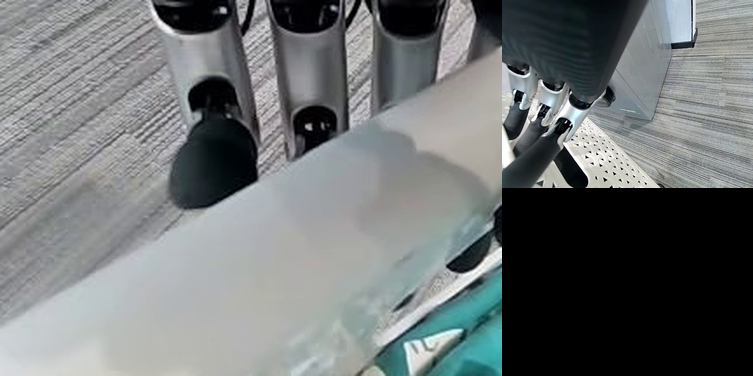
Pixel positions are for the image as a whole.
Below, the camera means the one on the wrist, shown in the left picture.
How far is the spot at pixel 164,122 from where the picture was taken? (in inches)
28.2 in
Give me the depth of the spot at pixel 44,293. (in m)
0.617 m
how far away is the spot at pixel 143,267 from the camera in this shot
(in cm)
8.3 cm
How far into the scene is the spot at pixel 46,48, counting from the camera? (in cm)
73.9 cm
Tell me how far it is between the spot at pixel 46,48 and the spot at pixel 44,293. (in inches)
12.0 in
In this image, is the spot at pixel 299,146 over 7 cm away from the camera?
yes
